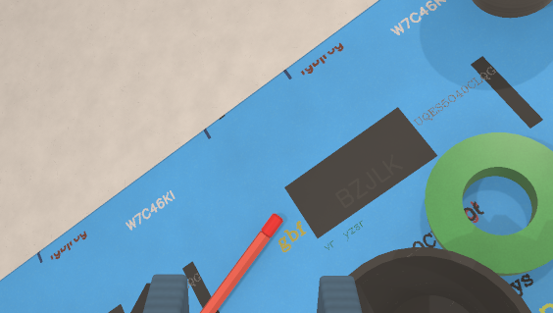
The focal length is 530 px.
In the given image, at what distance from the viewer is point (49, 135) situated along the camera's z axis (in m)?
1.188

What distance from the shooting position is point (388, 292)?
228 mm

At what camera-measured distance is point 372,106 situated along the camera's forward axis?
29.6 centimetres

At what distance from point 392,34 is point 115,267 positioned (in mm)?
214

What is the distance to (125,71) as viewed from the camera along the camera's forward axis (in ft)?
3.841

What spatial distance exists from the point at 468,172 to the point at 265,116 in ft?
0.394

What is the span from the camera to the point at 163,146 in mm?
1088

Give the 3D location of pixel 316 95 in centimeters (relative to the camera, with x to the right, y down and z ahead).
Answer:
(2.3, -3.6, 30.8)

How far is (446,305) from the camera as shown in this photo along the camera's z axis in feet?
0.832

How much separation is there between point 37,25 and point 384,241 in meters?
1.263

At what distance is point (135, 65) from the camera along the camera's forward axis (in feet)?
3.828

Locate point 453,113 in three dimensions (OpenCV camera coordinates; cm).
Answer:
(9.4, -2.3, 28.1)

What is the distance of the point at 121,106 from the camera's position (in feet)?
3.769
